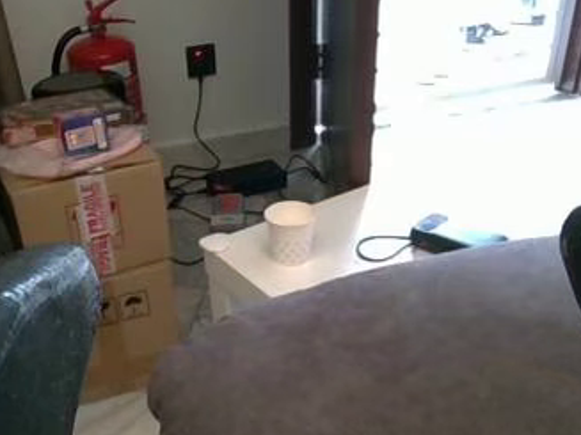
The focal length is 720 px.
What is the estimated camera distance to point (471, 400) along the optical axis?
0.42 meters

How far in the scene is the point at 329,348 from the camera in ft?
1.44

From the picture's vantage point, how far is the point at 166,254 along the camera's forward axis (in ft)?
3.73

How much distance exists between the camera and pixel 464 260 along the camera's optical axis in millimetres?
535

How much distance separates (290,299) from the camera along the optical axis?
497mm

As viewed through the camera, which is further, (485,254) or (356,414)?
(485,254)

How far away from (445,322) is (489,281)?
62 millimetres

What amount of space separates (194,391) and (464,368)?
0.17 meters

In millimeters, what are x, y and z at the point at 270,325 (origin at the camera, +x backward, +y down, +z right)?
(-464, 72, -13)

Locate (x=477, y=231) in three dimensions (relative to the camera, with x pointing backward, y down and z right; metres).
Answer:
(-0.949, 0.021, 0.241)

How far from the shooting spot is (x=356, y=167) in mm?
1125

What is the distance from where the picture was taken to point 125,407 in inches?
46.02

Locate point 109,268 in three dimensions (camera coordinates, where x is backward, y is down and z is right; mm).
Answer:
(-1099, 82, -284)

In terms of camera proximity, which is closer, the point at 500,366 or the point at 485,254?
the point at 500,366

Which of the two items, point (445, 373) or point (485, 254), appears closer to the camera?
point (445, 373)

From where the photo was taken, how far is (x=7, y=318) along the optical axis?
0.226 ft

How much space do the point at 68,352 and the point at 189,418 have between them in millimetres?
360

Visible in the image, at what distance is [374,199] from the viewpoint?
107.3cm

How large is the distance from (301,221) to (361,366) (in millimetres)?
516

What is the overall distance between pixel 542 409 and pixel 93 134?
79.8 cm
